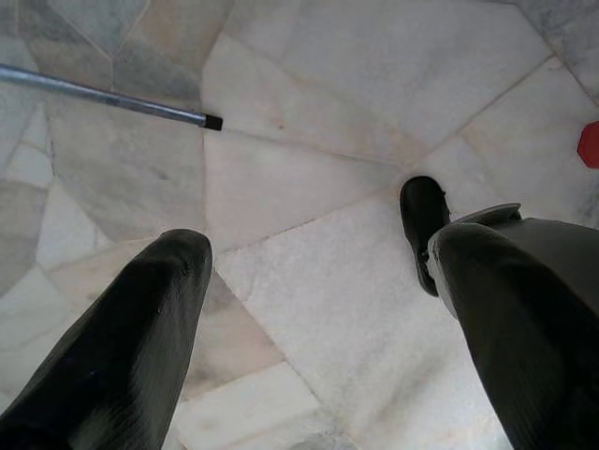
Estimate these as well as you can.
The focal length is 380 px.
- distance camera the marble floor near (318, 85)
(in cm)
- 60.2 centimetres.
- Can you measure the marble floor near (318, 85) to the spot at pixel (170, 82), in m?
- 0.248 metres.
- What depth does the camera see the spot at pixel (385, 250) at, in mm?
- 631 millimetres.
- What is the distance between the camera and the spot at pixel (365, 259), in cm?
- 63.8 centimetres.
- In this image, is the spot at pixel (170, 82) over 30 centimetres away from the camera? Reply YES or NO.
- YES.
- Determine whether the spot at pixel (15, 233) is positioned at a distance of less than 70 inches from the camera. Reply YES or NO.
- YES.
